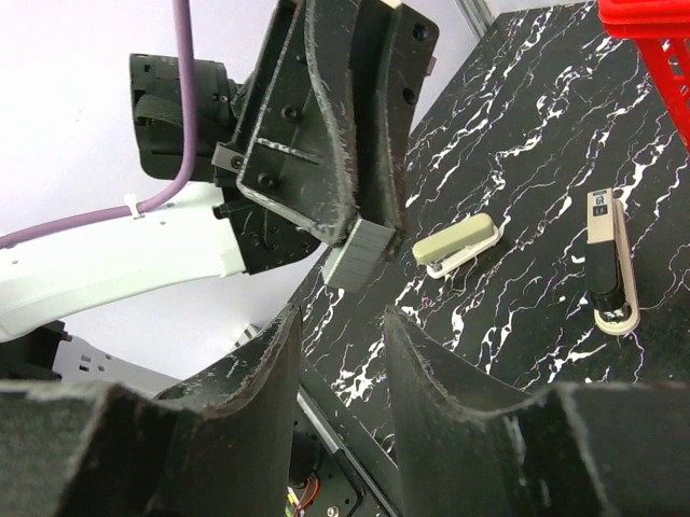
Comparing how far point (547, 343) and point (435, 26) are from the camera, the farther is point (547, 343).
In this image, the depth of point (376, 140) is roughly 16 cm.
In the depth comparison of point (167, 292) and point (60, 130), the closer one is point (60, 130).
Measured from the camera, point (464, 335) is 50 cm away.
